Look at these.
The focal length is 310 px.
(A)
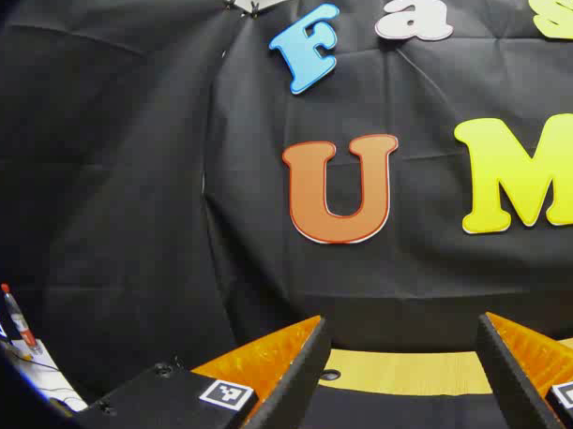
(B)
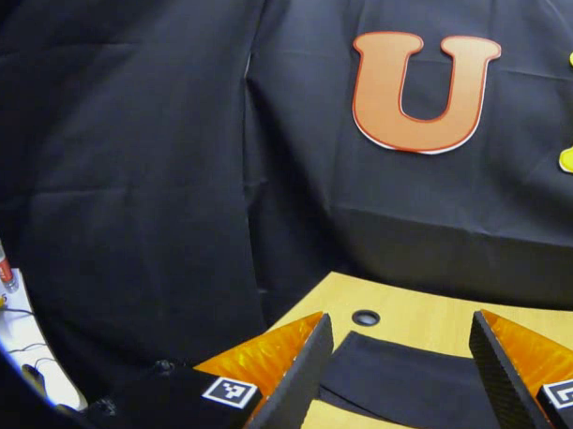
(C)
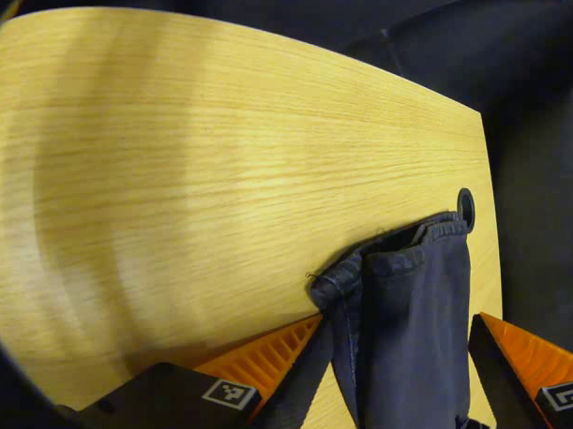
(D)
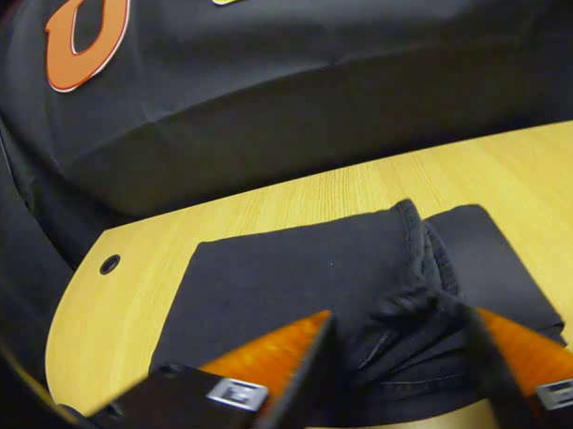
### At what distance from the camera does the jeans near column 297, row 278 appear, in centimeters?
Looks like 26 cm.

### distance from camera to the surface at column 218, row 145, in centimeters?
47 cm or so.

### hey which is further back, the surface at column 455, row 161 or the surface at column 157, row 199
The surface at column 157, row 199 is further.

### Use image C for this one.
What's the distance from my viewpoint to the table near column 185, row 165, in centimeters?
I'd estimate 11 cm.

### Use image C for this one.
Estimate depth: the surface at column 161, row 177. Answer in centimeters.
It's roughly 11 cm from the lens.

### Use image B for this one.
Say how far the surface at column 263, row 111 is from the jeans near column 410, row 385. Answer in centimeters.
70 cm

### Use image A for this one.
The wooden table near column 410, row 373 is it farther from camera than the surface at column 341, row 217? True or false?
False

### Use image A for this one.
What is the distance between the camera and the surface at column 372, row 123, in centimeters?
That's 68 cm.

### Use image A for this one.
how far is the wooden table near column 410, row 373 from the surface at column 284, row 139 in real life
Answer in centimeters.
Best guess: 73 cm.

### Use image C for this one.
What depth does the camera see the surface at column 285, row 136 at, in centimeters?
14 cm from the camera.

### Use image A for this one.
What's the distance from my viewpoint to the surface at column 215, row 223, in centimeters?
The surface at column 215, row 223 sits about 89 cm away.

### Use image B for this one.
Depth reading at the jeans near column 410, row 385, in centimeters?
Depth: 33 cm.

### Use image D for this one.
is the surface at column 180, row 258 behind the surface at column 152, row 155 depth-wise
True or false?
False

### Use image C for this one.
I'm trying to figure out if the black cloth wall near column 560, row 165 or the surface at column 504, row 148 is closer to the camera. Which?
Should be the black cloth wall near column 560, row 165.

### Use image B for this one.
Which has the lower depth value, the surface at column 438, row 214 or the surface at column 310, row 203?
The surface at column 438, row 214, it seems.

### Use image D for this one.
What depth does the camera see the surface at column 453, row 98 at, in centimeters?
Its depth is about 37 cm.

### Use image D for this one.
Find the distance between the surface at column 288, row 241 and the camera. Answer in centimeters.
Looks like 31 cm.

